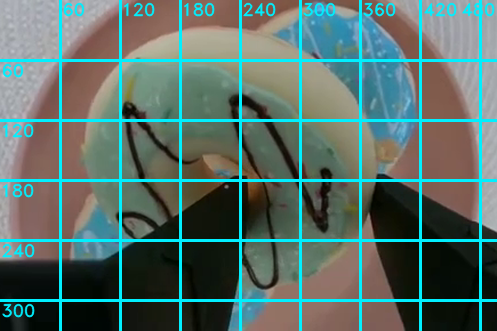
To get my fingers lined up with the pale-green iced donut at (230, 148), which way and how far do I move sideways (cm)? left: 2.1 cm
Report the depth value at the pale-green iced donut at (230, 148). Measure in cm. 8.8 cm
